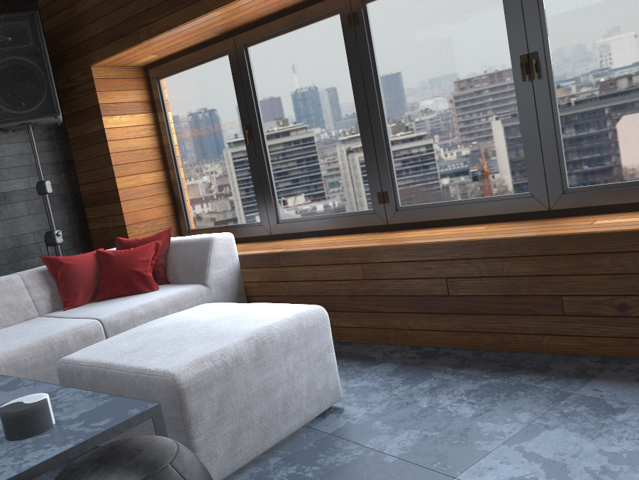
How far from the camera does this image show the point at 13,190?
449cm

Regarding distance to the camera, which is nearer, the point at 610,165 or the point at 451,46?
the point at 610,165

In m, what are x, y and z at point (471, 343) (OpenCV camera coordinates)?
(0.73, 0.49, 3.01)

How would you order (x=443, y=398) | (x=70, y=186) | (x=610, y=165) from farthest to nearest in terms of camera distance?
(x=70, y=186) → (x=610, y=165) → (x=443, y=398)

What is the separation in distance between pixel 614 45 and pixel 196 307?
222 centimetres

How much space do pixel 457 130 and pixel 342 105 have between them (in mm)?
759

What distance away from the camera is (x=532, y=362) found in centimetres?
271

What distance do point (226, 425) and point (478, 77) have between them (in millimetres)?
2129

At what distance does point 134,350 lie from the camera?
91.4 inches

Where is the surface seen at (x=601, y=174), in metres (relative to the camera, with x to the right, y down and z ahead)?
(1.32, -0.31, 2.93)

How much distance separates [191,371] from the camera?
2.04 metres

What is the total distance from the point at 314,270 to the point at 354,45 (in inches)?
51.4

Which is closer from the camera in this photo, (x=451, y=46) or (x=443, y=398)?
(x=443, y=398)

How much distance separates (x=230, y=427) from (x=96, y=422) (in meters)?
0.54

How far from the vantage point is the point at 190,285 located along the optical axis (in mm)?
3668

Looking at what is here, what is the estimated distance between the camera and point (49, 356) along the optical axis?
2.91 meters

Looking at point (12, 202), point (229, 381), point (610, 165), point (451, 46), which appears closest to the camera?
point (229, 381)

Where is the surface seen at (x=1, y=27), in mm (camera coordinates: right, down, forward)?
(-2034, -1360, 4026)

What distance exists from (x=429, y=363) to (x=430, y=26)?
174 centimetres

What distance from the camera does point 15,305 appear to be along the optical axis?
3.49 metres

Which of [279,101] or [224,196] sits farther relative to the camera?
[224,196]

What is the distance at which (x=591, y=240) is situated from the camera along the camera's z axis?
8.40 ft

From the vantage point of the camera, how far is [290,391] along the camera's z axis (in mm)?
2360
